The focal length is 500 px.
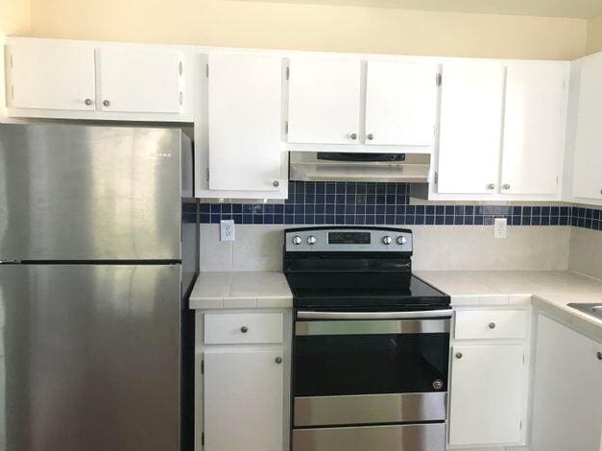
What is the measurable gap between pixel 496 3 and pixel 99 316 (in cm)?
248

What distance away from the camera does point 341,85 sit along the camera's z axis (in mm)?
2431

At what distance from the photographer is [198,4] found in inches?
103

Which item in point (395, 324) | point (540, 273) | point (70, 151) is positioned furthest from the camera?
point (540, 273)

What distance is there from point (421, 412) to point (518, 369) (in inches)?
21.1

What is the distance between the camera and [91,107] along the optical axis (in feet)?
7.56

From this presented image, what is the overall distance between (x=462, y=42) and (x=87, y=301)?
2.36 metres

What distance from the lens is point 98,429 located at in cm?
204

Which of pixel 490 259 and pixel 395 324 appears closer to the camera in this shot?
pixel 395 324

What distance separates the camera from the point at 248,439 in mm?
2306

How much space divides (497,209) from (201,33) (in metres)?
1.95

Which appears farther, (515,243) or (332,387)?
(515,243)

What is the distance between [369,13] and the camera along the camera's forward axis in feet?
8.93

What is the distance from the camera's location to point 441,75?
97.9 inches

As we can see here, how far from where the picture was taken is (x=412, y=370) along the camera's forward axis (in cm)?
233

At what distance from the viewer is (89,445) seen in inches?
80.2

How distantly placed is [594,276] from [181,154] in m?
2.35

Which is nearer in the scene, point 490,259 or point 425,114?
point 425,114

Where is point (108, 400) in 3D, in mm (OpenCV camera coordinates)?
(-785, 716, 2029)

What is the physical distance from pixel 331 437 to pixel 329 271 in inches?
33.7

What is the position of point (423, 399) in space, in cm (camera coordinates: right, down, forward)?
(57, 80, 229)

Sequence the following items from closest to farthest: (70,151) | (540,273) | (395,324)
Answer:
1. (70,151)
2. (395,324)
3. (540,273)

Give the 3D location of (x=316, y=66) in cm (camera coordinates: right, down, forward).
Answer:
(7, -77, 241)
